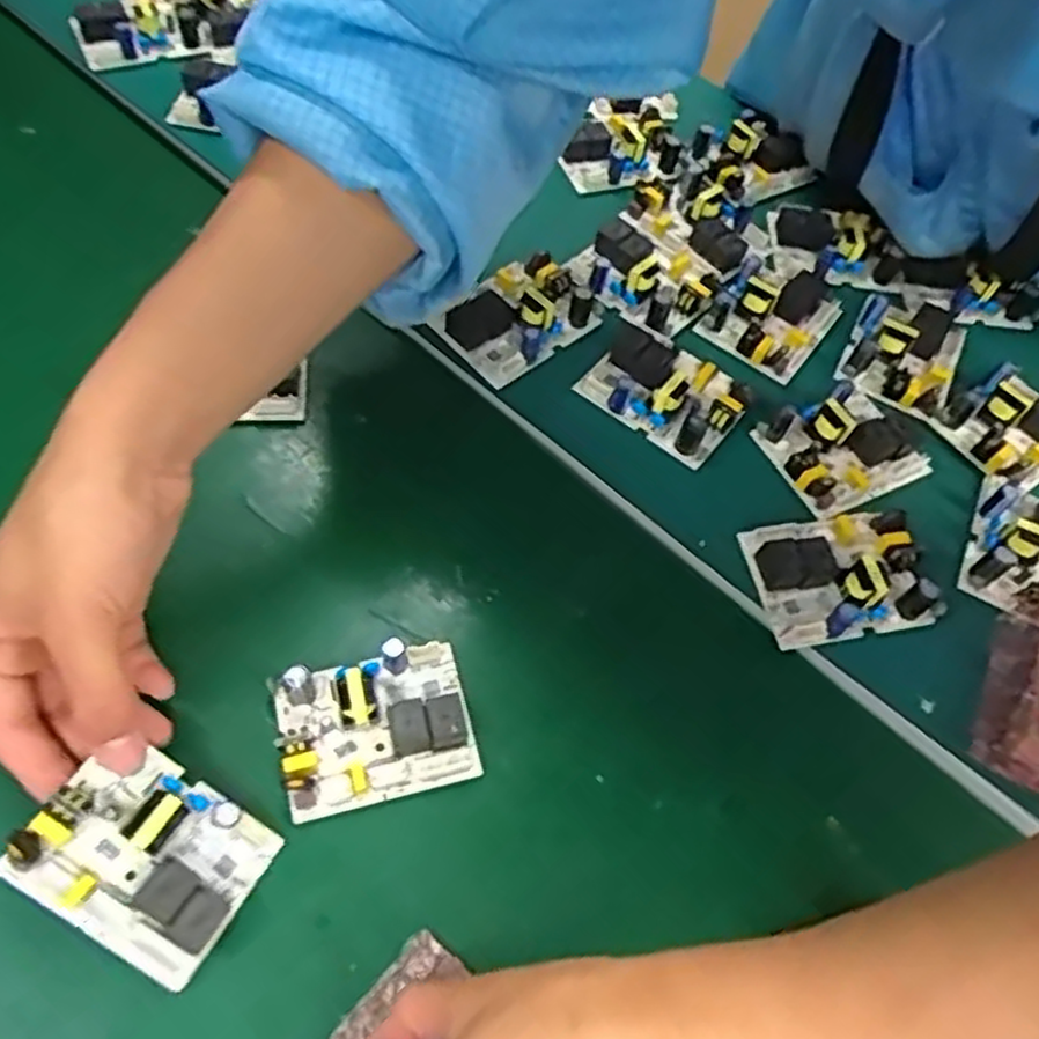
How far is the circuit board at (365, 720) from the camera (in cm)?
35.8
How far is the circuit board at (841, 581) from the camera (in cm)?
40.1
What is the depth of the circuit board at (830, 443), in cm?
44.2
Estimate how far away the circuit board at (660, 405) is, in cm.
44.7
